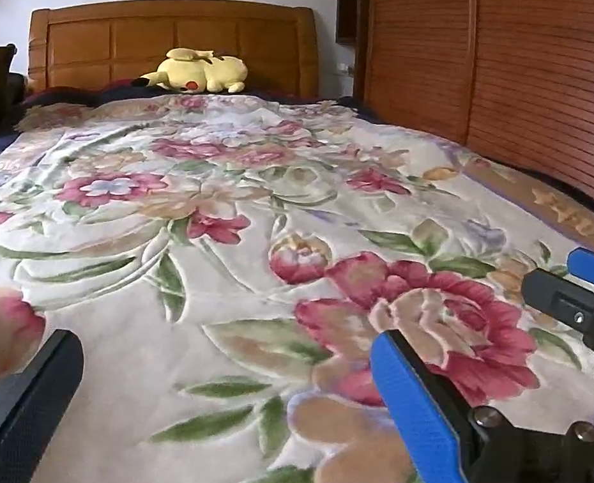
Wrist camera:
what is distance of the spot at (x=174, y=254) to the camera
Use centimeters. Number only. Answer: 47.5
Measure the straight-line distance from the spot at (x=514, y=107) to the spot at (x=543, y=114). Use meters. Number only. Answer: 0.115
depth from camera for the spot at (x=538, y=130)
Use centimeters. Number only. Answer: 95.1
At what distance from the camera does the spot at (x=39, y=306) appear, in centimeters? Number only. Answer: 33.7
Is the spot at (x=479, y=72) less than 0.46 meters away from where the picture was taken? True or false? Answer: false
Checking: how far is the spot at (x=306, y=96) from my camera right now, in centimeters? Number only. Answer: 193.1
